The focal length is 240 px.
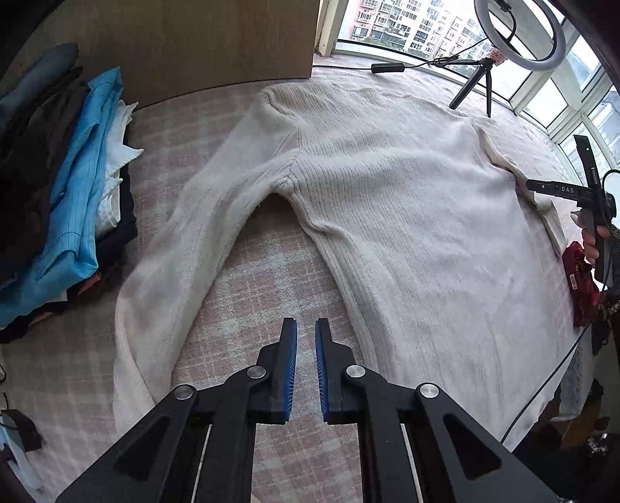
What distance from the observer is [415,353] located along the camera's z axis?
17.9cm

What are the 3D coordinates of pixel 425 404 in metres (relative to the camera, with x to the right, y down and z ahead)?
(0.036, 0.043, 0.056)

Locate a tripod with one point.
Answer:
(472, 79)

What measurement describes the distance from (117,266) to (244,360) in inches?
5.58

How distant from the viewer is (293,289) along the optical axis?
18.3cm

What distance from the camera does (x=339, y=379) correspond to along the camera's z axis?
7.4 centimetres

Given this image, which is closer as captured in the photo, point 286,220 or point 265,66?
point 286,220

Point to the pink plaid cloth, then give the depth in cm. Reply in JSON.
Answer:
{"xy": [267, 271], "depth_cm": 18.5}

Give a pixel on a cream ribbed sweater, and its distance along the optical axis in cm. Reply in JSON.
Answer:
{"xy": [391, 217], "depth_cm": 22.0}

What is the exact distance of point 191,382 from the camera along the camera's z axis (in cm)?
14.7

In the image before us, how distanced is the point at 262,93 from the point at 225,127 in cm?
8.0

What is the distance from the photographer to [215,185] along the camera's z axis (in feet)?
0.65

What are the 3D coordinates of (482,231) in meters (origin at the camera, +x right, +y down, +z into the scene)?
(0.224, -0.038, 0.240)

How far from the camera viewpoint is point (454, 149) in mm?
292

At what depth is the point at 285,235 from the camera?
198mm

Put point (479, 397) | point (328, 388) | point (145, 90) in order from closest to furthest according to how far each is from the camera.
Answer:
point (328, 388) < point (479, 397) < point (145, 90)

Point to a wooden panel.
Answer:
(194, 43)

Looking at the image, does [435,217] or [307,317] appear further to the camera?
[435,217]

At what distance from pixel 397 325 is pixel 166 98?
40.5 cm

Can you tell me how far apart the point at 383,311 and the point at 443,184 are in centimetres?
18.7

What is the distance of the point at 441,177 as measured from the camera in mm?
257
